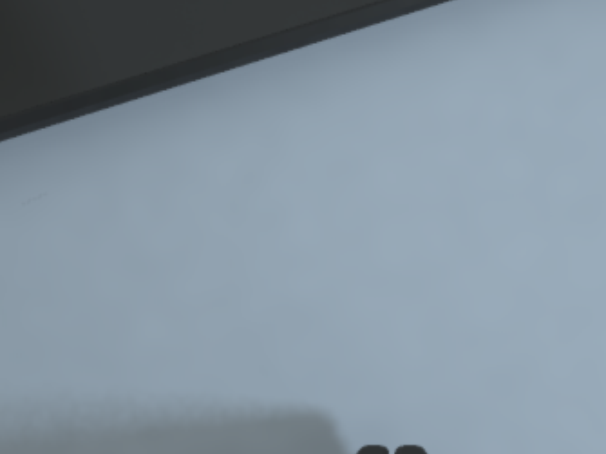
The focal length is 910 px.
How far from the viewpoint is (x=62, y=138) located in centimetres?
15.5

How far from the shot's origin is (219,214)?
0.510ft

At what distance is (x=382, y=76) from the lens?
15.9 centimetres

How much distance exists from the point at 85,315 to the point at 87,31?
0.05 meters

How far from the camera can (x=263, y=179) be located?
0.16 meters

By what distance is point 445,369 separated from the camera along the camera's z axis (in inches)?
6.12

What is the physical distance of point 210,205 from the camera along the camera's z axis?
155 millimetres

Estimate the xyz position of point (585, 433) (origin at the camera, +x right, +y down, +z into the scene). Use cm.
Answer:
(4.9, 3.6, 15.6)

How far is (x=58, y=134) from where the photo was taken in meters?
0.15

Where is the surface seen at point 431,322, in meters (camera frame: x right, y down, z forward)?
(0.022, 0.017, 0.156)

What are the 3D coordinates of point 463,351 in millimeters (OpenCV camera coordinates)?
(28, 22, 156)

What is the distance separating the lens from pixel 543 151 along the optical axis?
0.16m

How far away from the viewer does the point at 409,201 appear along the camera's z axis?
15.8 centimetres
